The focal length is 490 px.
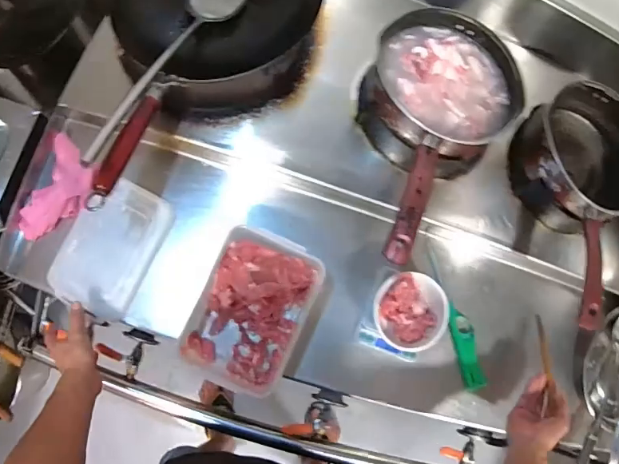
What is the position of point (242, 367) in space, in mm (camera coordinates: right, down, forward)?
(-100, 200, 703)

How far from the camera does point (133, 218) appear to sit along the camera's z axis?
2.401ft

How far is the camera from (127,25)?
0.734 meters

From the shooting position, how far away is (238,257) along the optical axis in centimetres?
67.7

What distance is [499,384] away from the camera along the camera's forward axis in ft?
2.451

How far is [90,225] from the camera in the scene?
72.0 centimetres

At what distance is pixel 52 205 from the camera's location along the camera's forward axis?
70.9 centimetres

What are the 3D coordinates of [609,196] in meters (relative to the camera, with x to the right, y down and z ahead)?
(0.543, -0.070, 0.769)

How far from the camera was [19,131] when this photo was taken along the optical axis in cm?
69.5

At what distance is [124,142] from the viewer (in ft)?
1.874

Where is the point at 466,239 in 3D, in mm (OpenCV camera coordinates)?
(260, 11, 783)

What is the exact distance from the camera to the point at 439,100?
69.8 cm
